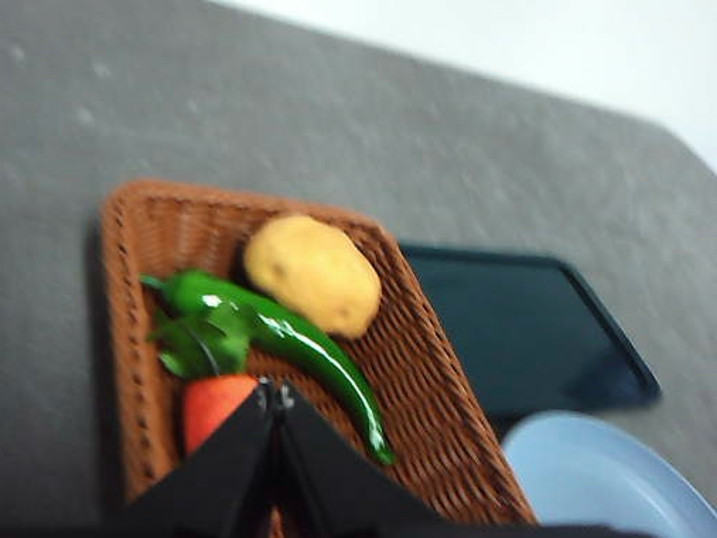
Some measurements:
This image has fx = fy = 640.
| the wicker basket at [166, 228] left-right relation to gripper | left |
| Own-frame vertical gripper shift toward the blue plate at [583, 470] | down |
| the blue plate approach depth from the fingertips (cm) | 24.9 |
